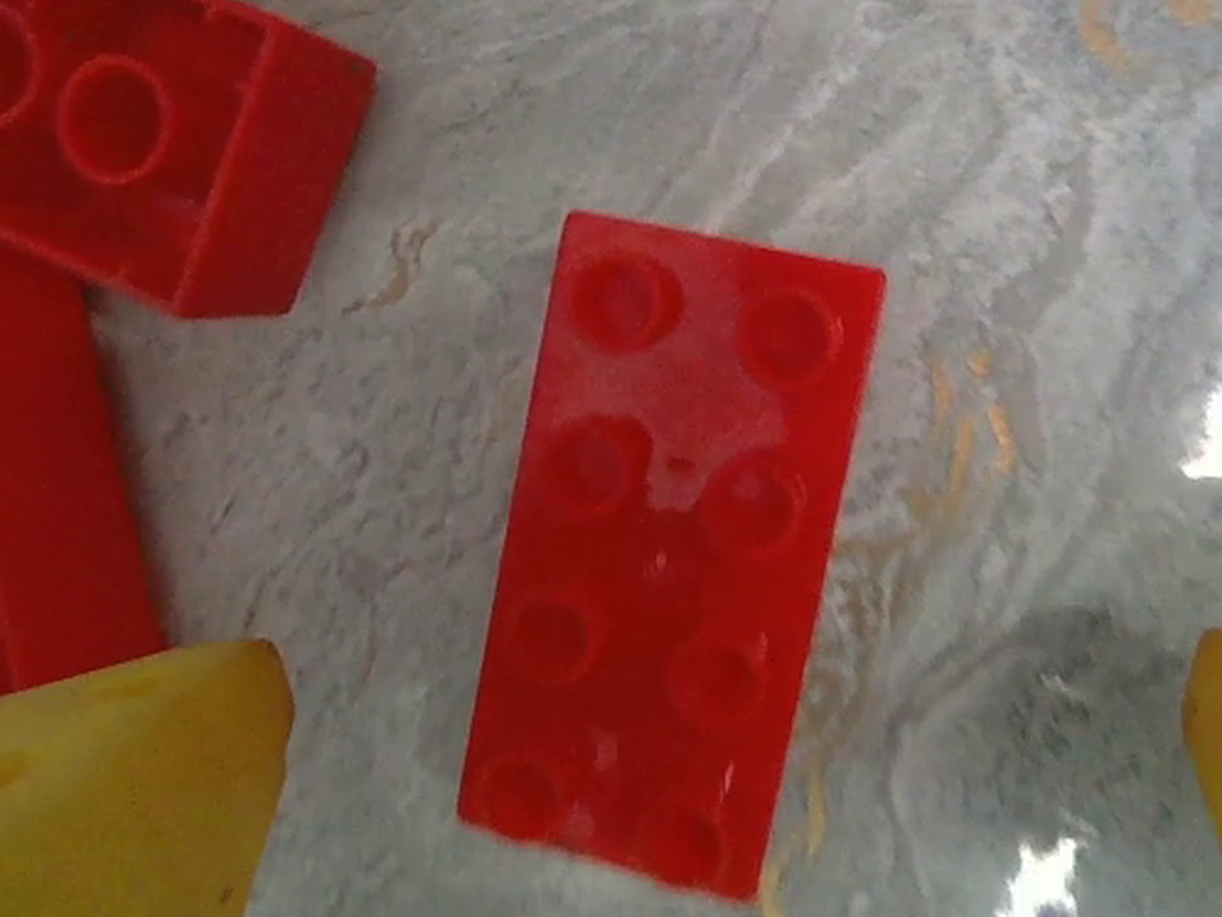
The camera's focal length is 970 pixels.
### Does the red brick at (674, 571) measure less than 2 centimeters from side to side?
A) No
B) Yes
A

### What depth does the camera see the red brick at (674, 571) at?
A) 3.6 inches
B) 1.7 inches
A

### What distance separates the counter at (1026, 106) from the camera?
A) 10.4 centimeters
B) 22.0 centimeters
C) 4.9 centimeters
A

